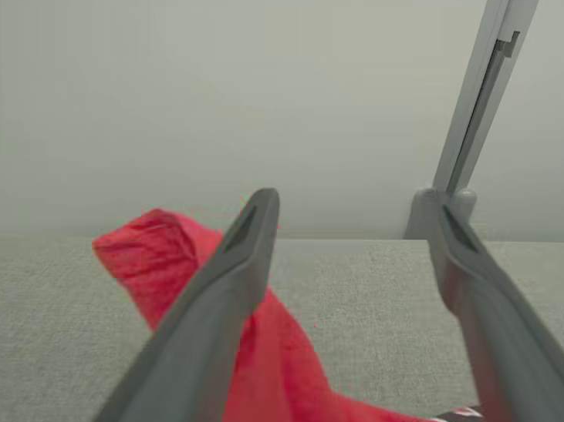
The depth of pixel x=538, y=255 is 32.4cm.
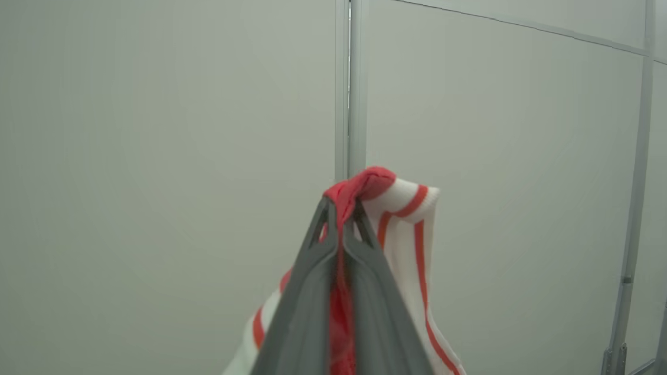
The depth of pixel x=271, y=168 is 56.4cm.
